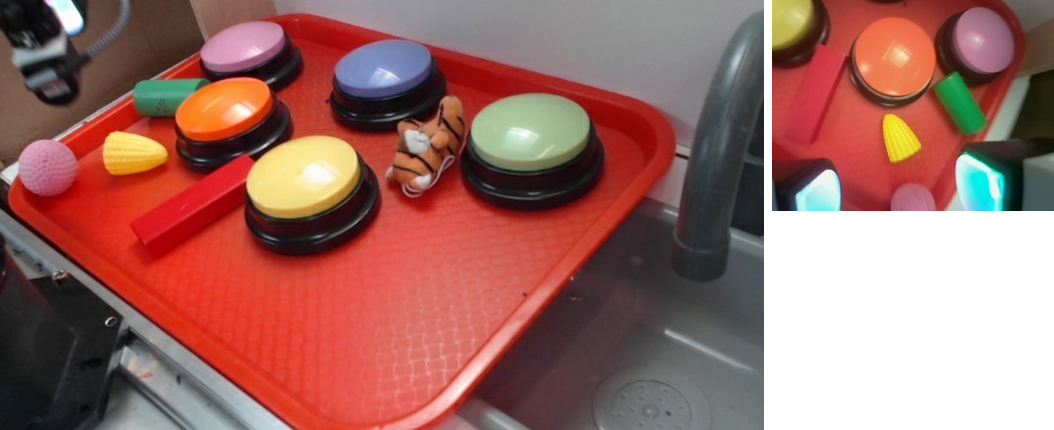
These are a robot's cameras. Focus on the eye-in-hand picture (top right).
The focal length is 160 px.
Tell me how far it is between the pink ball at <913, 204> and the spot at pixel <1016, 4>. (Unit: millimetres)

It comes to 251 millimetres.

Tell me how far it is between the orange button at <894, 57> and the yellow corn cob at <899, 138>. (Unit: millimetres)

It comes to 72 millimetres.

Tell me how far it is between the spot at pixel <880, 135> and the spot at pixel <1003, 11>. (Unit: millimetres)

It comes to 214 millimetres.

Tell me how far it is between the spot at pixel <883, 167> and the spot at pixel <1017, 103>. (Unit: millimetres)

It comes to 192 millimetres.

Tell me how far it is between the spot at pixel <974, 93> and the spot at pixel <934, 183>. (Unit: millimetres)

It comes to 116 millimetres.

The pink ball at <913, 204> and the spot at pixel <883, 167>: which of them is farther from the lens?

The spot at pixel <883, 167>, by depth.

